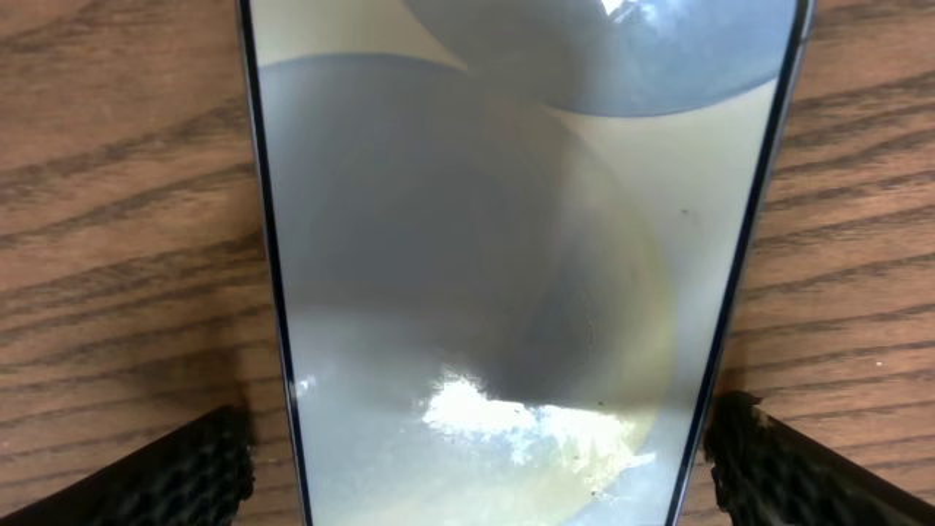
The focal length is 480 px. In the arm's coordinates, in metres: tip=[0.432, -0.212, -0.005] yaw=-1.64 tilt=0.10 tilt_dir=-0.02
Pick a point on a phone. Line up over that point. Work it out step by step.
Phone: pixel (517, 146)
Spot straight below the gripper: (464, 431)
Gap right in the picture ≈ 0.007 m
Gap up in the picture ≈ 0.057 m
Picture right, in the arm's axes = (cos(yaw), sin(yaw)) = (cos(-1.64), sin(-1.64)) = (-0.069, -0.998)
Picture up, in the arm's axes = (-sin(yaw), cos(yaw)) = (0.998, -0.069)
Move = gap right × picture right + gap up × picture up = 0.007 × (-0.069, -0.998) + 0.057 × (0.998, -0.069) = (0.056, -0.011) m
Target = tip + move = (0.432, -0.212) + (0.056, -0.011) = (0.488, -0.223) m
Distance to move = √(0.056² + (-0.011)²) = 0.057 m
Lined up before moving (within 0.02 m)? 0.057 ≥ 0.02, so no
